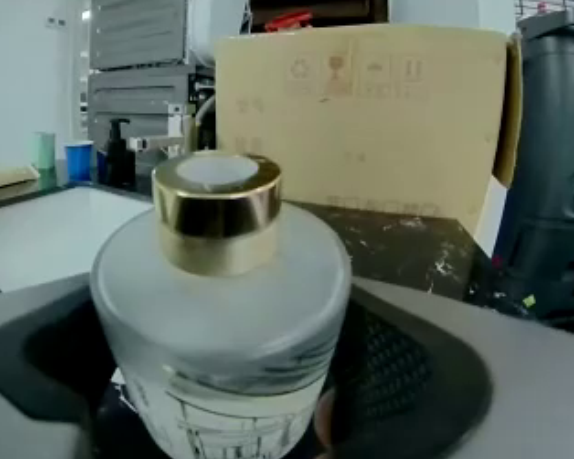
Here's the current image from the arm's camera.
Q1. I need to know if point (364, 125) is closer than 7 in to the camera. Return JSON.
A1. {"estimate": false}

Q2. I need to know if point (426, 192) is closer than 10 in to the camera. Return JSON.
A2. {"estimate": false}

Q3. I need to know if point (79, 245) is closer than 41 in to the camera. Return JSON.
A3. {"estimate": true}

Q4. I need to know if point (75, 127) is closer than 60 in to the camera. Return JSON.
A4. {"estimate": false}

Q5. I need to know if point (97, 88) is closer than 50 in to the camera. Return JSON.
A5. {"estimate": true}

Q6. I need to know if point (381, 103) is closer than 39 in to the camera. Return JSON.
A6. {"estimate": true}

